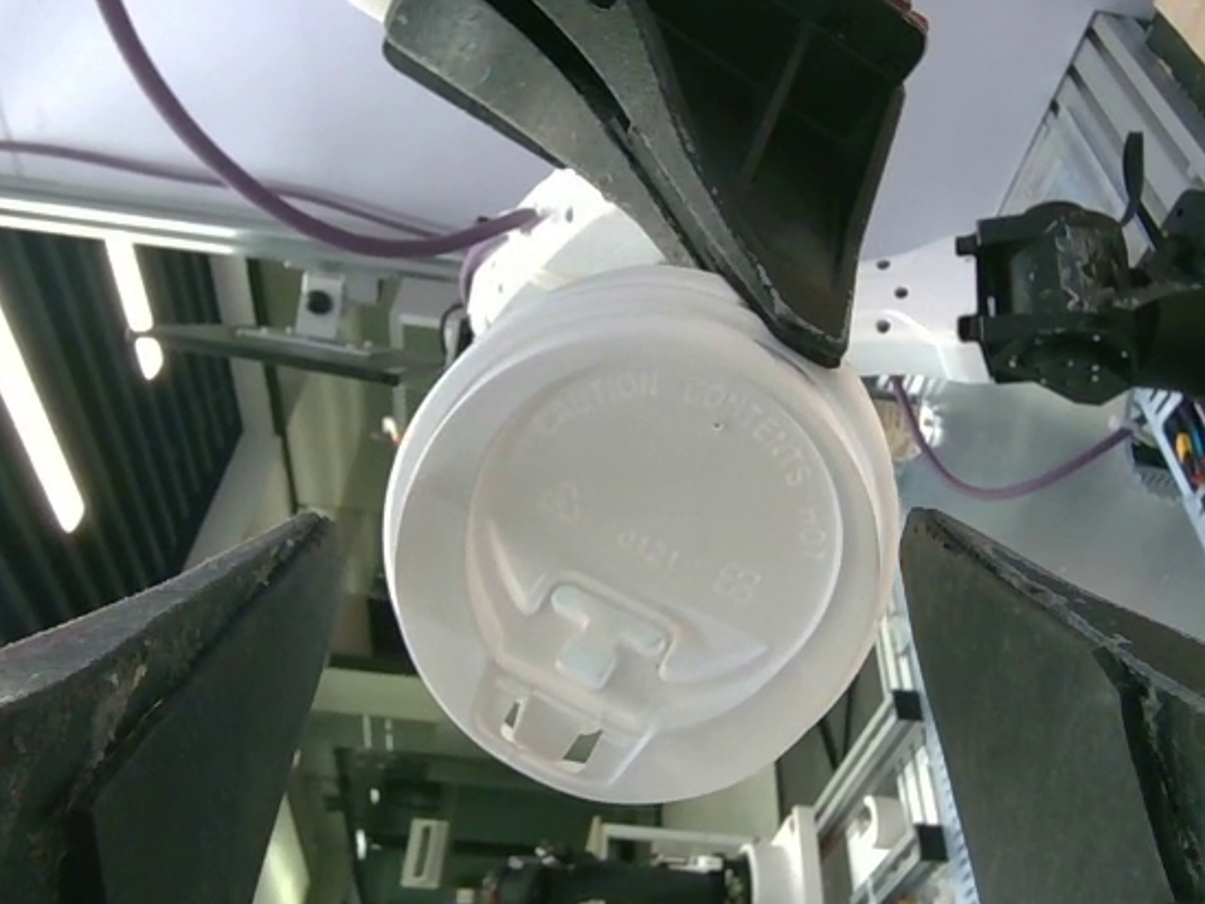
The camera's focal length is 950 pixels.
the white lid grasp width = 9 cm
